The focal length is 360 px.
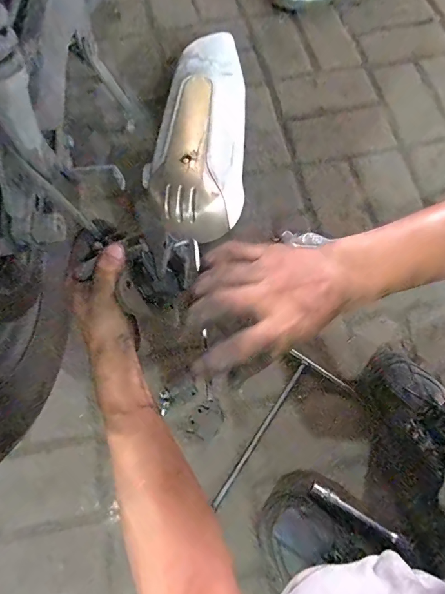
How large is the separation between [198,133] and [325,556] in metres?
0.666

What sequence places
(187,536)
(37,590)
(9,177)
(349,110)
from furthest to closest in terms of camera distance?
1. (349,110)
2. (37,590)
3. (9,177)
4. (187,536)

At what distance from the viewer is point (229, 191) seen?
0.642 metres

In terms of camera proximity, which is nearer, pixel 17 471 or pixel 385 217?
pixel 17 471

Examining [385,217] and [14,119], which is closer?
[14,119]

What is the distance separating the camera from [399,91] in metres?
0.757

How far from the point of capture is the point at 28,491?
0.528 m

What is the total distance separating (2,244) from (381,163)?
671 millimetres

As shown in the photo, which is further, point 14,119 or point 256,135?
point 256,135

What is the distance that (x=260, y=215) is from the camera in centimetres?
70.5

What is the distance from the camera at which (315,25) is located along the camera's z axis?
837 mm

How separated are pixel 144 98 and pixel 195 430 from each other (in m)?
0.669

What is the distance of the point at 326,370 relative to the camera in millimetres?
577

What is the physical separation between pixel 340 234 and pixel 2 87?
0.543 metres

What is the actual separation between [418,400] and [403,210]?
1.208ft

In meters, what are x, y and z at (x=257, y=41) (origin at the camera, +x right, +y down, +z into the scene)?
(0.080, -0.591, 0.843)

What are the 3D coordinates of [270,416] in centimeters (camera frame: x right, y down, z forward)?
(7.6, 18.7, 57.2)

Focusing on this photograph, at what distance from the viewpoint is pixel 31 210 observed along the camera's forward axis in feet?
1.106

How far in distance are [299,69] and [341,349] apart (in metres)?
0.622

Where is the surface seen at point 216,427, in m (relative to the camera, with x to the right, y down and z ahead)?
(-0.009, 0.202, 0.562)

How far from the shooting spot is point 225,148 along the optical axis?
2.162 feet

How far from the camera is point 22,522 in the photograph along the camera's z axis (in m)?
0.523

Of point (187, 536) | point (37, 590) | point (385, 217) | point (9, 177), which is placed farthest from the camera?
point (385, 217)
